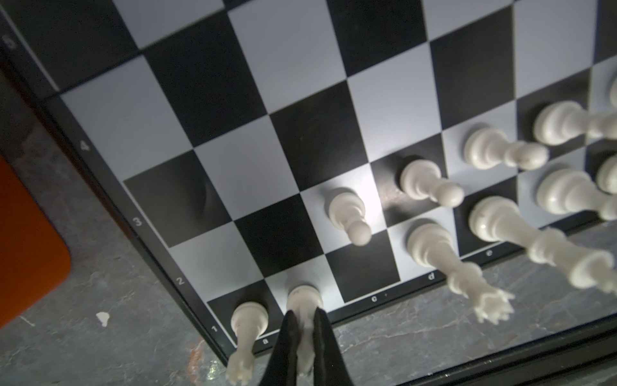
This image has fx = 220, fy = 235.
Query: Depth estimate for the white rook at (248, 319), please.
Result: Approximately 103 millimeters.
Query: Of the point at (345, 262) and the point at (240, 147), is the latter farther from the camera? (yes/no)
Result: No.
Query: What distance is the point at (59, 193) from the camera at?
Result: Approximately 100 millimeters.
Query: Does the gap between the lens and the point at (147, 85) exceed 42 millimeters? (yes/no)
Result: Yes.
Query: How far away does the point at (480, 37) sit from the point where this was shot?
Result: Approximately 78 millimeters.
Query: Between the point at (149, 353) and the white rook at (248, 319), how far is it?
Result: Approximately 87 millimeters.
